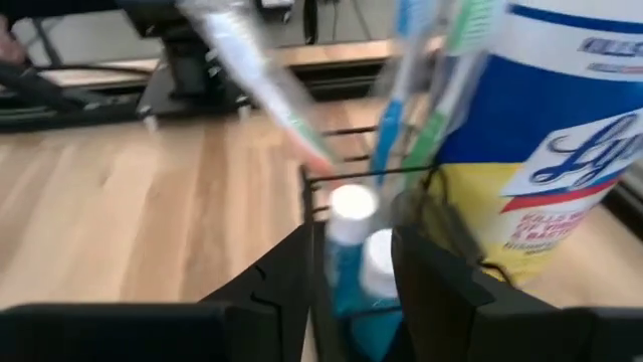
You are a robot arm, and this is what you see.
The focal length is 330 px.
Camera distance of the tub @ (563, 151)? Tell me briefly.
144 mm from the camera.
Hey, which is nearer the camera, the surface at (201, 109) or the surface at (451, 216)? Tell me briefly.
Going with the surface at (451, 216).
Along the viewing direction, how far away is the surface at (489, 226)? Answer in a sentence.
The depth is 180 mm.
